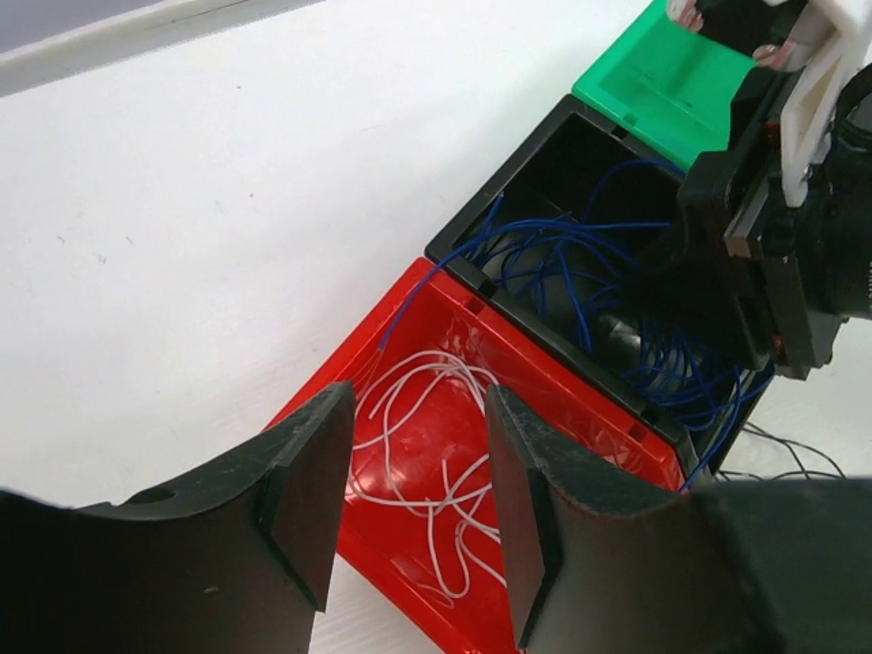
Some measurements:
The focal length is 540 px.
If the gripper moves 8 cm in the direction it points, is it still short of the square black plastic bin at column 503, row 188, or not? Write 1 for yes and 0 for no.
1
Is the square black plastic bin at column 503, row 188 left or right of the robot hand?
right
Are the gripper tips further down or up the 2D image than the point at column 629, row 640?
up
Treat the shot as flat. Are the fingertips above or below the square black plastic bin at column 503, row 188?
below
